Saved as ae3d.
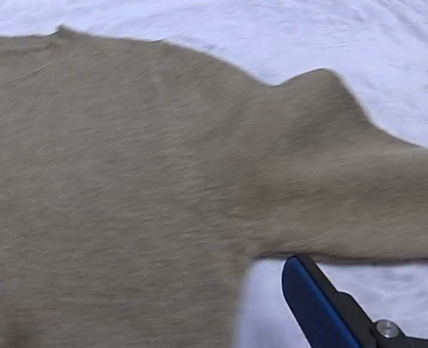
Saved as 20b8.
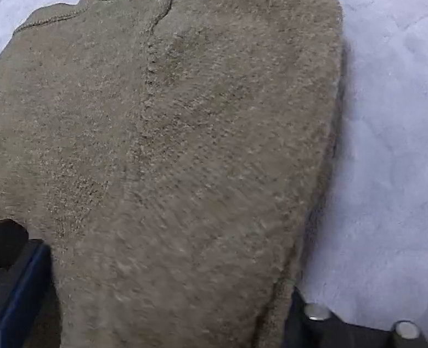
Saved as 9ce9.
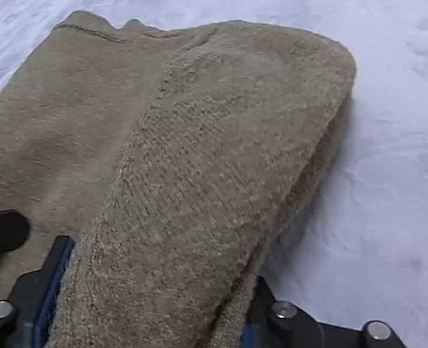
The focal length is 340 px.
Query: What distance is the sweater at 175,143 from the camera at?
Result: 11.0 cm
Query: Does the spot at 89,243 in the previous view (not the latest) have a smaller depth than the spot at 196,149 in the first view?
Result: yes
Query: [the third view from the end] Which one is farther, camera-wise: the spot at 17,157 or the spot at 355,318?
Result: the spot at 17,157
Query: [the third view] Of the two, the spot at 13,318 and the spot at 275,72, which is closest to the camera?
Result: the spot at 13,318
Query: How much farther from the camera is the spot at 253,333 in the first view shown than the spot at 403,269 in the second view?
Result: 5.3 cm
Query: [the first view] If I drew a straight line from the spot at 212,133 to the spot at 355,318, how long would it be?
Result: 15.8 cm
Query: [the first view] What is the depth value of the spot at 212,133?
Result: 21.7 cm
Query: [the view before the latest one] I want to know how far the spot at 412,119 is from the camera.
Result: 11.2 cm
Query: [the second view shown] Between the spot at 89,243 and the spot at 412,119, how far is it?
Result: 12.6 cm
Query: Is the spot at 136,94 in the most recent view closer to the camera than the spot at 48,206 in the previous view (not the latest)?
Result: no
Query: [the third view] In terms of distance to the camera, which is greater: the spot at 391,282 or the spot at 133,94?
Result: the spot at 133,94
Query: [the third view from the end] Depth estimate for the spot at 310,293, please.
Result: 9.3 cm
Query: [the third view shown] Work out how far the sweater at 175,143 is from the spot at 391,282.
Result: 10.2 cm
